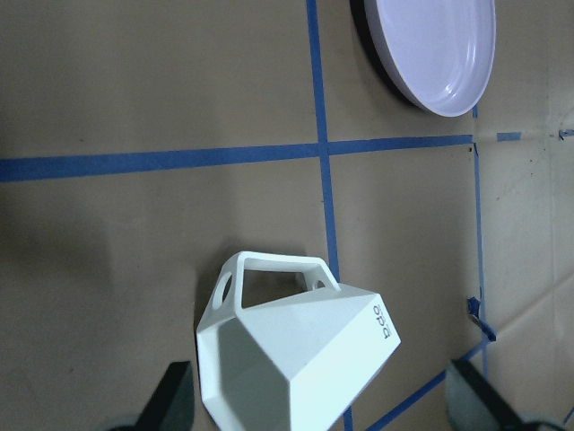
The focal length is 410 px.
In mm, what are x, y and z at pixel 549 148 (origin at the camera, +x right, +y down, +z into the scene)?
(383, -98, 614)

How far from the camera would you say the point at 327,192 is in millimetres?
307

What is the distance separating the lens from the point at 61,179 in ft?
0.626

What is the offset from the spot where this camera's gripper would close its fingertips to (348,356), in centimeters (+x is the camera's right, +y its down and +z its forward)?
(1.9, 1.8, 6.4)

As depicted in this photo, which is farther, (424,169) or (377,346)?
(424,169)

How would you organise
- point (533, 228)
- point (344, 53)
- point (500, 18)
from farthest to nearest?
point (533, 228)
point (500, 18)
point (344, 53)

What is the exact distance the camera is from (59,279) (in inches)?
7.53

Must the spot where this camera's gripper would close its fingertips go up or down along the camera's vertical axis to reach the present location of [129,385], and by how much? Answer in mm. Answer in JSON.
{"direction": "down", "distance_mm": 30}

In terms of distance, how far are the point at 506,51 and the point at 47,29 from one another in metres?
0.505

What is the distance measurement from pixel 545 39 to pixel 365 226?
1.561ft

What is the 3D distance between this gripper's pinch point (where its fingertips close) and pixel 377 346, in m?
0.095

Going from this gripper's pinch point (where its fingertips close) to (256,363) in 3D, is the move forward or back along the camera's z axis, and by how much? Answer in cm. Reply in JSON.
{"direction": "forward", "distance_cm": 3.9}

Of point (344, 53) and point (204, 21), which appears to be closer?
point (204, 21)

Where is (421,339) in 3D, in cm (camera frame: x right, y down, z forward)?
(12.4, 11.9, 39.7)

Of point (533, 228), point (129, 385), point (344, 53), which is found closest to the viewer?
point (129, 385)

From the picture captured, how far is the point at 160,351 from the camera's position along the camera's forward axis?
0.735 ft

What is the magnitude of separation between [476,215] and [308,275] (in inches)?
10.73

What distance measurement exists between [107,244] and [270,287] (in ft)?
0.355

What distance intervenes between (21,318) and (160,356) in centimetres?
7.2

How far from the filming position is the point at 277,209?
0.276m

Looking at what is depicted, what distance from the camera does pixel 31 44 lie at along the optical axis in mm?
182

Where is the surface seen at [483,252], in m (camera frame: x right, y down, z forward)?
(0.224, 0.044, 0.481)

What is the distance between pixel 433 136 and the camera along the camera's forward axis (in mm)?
401

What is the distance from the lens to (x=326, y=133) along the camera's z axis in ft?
0.999

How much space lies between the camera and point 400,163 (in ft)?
1.203

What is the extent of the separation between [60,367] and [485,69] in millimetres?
435

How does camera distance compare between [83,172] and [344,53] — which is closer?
[83,172]
